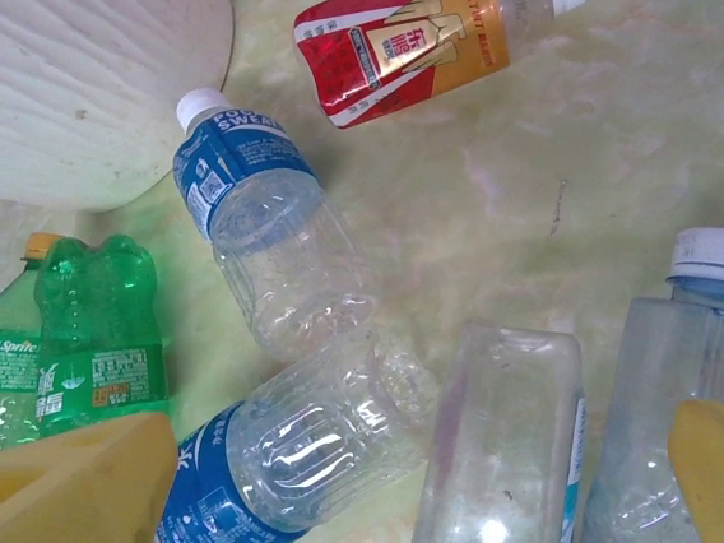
Prompt: Suppose the green bottle at pixel <100, 344> and the blue-labelled bottle at pixel <301, 281> trade spots. Would the green bottle at pixel <100, 344> then be the one farther right in the image?
a: no b: yes
Response: b: yes

Prompt: If this photo were rotated a quarter turn anticlockwise, which part would the green bottle at pixel <100, 344> end up in, bottom or top?
a: bottom b: top
Response: a: bottom

